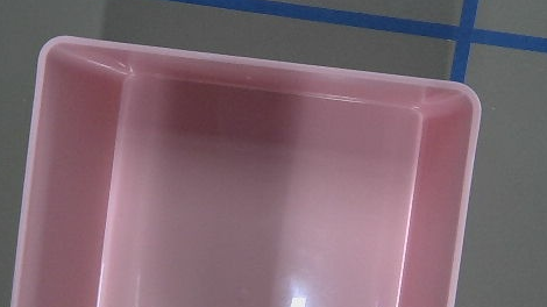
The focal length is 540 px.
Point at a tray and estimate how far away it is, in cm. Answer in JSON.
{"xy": [242, 228], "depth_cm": 40.0}
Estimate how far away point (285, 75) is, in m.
0.316
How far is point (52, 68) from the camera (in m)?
0.315
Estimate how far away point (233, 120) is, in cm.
39.9
